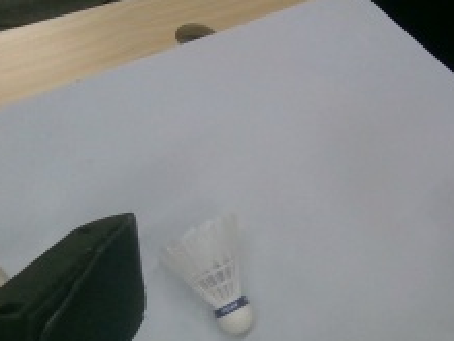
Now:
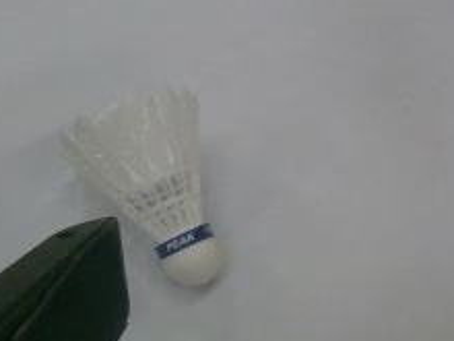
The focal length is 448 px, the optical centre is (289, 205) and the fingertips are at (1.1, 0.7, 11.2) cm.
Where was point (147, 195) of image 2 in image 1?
[209, 279]
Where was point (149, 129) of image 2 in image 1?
[211, 241]
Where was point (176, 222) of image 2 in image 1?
[227, 295]
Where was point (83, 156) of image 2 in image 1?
[174, 259]
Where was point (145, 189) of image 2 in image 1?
[208, 275]
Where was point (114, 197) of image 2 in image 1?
[190, 281]
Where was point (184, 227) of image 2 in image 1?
[231, 298]
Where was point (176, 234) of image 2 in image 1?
[227, 303]
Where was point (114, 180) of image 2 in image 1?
[190, 272]
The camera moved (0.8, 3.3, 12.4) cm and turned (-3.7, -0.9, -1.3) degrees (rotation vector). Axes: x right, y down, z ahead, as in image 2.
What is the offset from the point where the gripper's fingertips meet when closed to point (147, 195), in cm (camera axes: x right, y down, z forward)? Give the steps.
Match in image 1: (209, 279)
Lens distortion: small
Without the rotation = (209, 279) rotated by (3.7, 0.9, 1.3) degrees = (216, 248)
Parallax in x = 216 - 147 = 69 px
Pixels from centre = 216 - 289 = -73 px
Depth = (focal length × move right - pixels from centre × move ahead) / parallax = (448 × 0.8 - (-73) × 12.4) / 69 = (358.4 - (-905.2)) / 69 = 1263.6 / 69 = 18.3 cm
Right of the camera = (x - centre x) × depth / focal length = (147 - 289) × 18.3 / 448 = -5.8 cm
Down from the camera = (y - centre y) × depth / focal length = (195 - 205) × 18.3 / 448 = -0.4 cm
From the fingertips = (right, down, depth) - fingertips = (-5.8, -0.4, 18.3) - (1.1, 0.7, 11.2) = (-6.9, -1.1, 7.1) cm
Is that point where the fingertips would close? no
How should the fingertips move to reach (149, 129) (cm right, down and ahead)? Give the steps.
Match in image 1: (211, 241)
Lens distortion: small
Without the rotation = (211, 241) rotated by (3.7, 0.9, 1.3) degrees = (218, 210)
Parallax in y = 210 - 129 = 81 px
Pixels from centre = 210 - 205 = 5 px
Depth = (focal length × move down - pixels from centre × move ahead) / parallax = (448 × 3.3 - 5 × 12.4) / 81 = (1478.4 - 62) / 81 = 1416.4 / 81 = 17.5 cm
Right of the camera = (x - centre x) × depth / focal length = (149 - 289) × 17.5 / 448 = -5.5 cm
Down from the camera = (y - centre y) × depth / focal length = (129 - 205) × 17.5 / 448 = -3.0 cm
From the fingertips = (right, down, depth) - fingertips = (-5.5, -3.0, 17.5) - (1.1, 0.7, 11.2) = (-6.6, -3.7, 6.3) cm
Is that point where the fingertips would close? no
